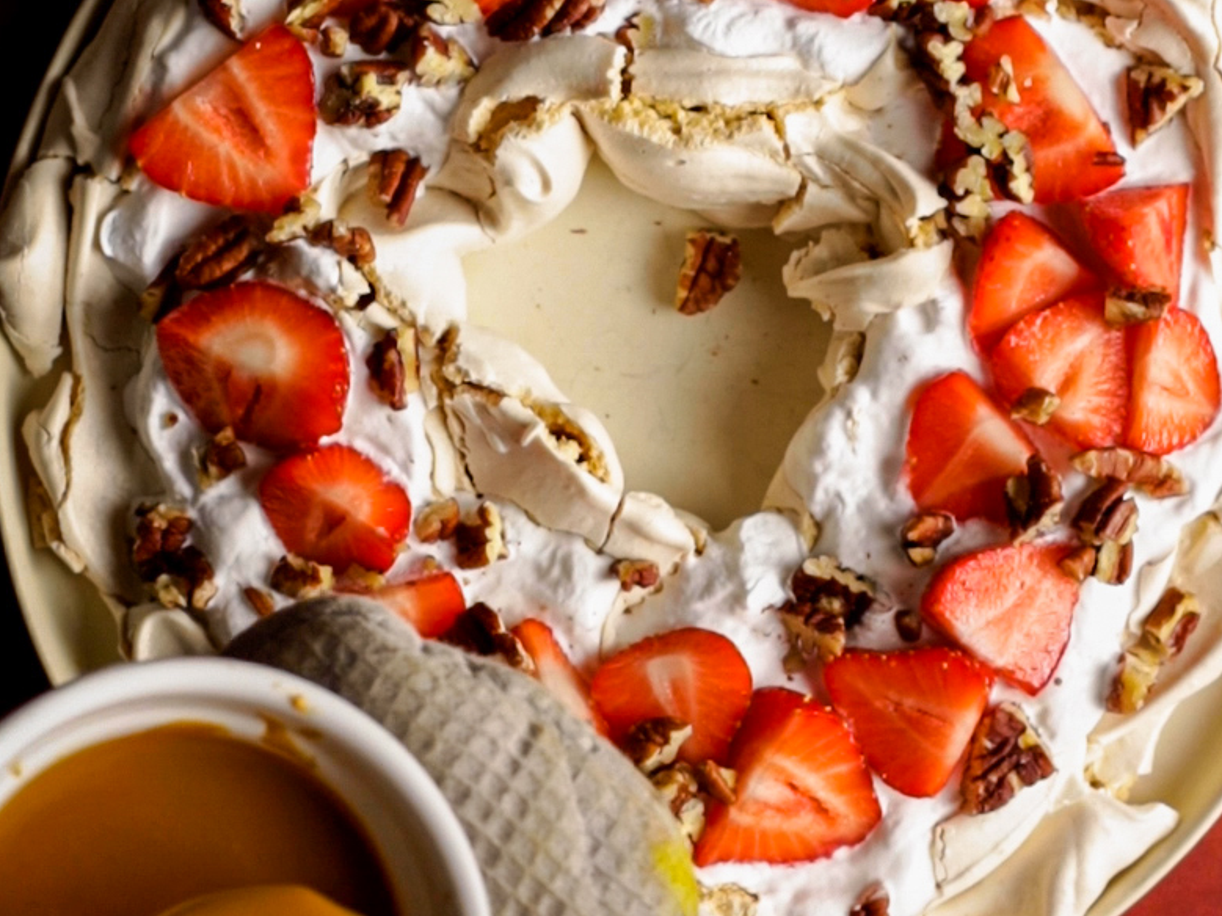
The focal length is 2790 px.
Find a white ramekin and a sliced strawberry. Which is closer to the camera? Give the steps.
White ramekin: at (400, 850), depth: about 45.3 cm
Sliced strawberry: at (237, 129), depth: about 57.1 cm
Comparison: 45.3 < 57.1
Closer: white ramekin
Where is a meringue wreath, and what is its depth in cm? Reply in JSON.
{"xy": [727, 82], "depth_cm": 57.9}
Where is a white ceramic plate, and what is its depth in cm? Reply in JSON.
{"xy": [764, 394], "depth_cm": 61.0}
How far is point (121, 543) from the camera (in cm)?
58.3
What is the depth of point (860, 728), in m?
0.587
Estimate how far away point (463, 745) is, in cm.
50.0
